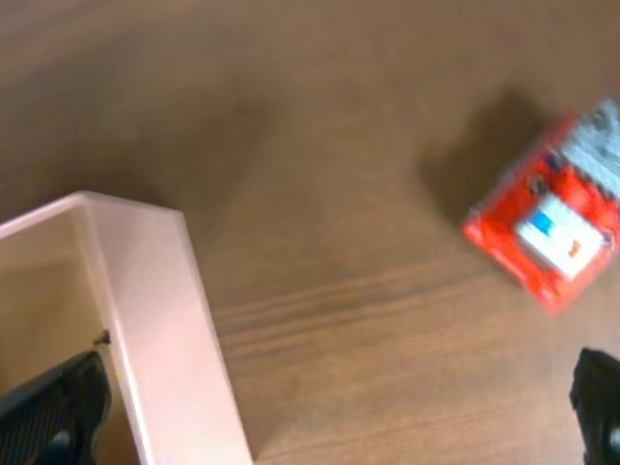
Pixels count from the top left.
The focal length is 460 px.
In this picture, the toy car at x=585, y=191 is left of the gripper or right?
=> right
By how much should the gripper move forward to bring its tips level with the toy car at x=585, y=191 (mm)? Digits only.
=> 134
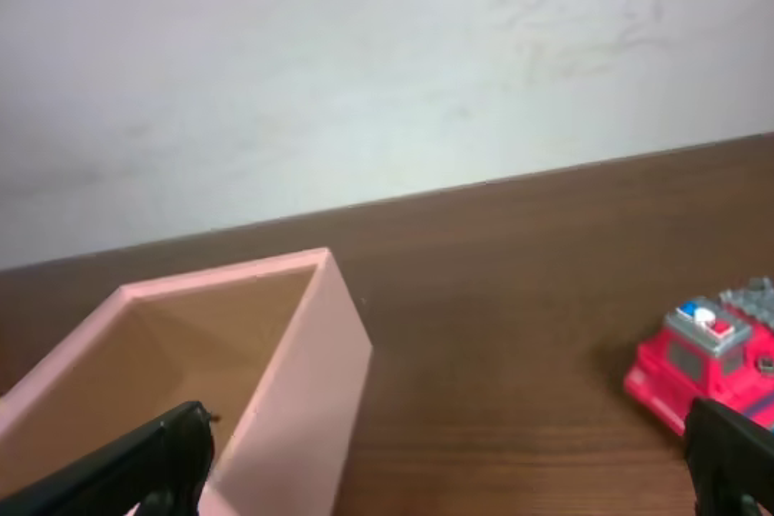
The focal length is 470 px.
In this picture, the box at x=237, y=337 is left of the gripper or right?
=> left
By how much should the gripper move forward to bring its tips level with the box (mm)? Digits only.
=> 257
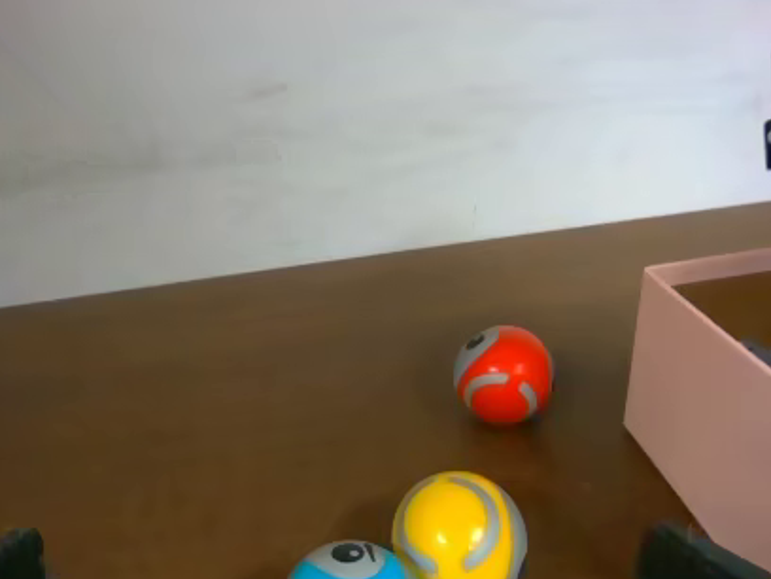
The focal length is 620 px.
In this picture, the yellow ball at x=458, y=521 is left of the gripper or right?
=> right
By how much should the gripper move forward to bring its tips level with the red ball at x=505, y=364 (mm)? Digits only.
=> 236
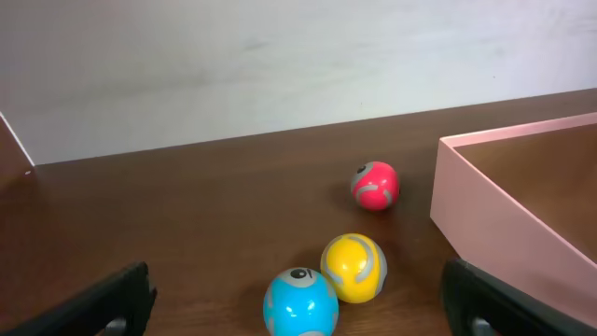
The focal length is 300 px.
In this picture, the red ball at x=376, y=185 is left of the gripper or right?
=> right
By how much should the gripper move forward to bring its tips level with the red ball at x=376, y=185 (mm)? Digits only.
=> 234
